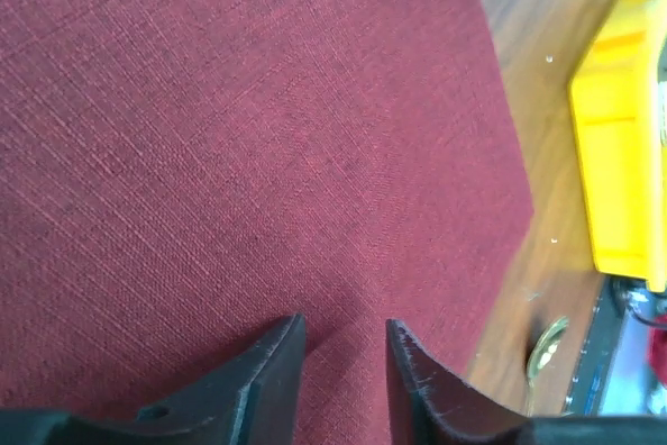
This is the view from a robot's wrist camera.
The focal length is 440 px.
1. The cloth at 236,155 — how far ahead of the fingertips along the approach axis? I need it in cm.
roughly 2.7 cm
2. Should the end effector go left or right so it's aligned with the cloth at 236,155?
left
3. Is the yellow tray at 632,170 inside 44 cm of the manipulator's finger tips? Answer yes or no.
yes
